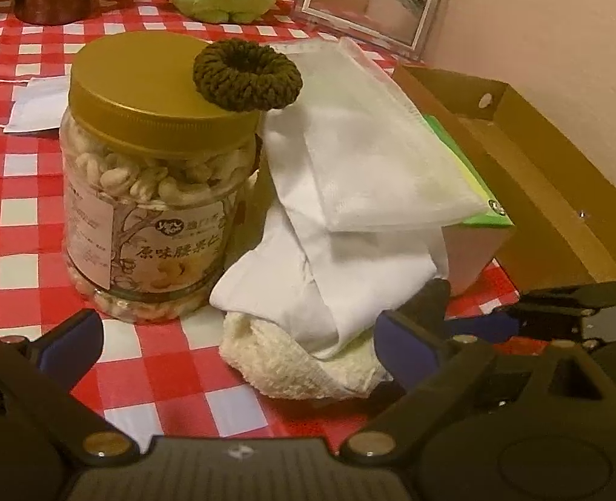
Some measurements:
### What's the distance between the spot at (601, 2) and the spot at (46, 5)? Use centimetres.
70 cm

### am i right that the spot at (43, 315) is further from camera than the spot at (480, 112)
nope

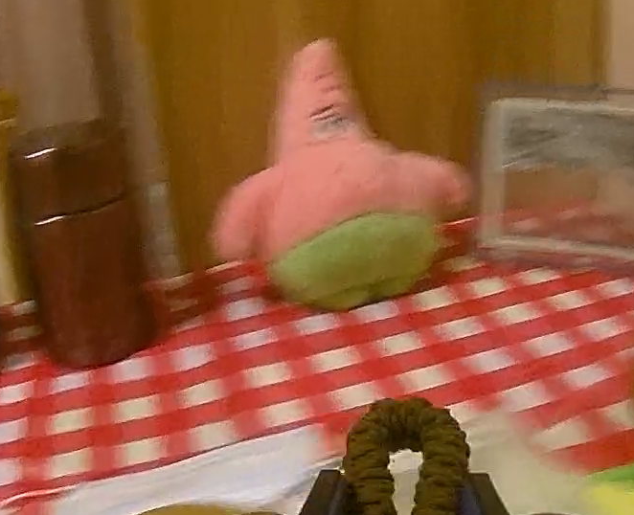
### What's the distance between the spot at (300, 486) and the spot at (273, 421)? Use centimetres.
12 cm

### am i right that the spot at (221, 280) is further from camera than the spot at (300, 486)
yep

